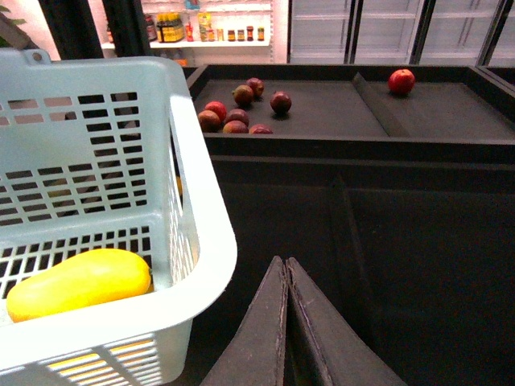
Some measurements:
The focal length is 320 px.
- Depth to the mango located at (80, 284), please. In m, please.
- Approx. 0.280 metres.
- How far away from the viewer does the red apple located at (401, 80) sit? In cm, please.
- Approx. 125.5 centimetres.
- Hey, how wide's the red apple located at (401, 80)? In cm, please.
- Approx. 9.9 centimetres.
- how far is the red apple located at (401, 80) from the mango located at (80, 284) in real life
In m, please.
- Approx. 1.329 metres.
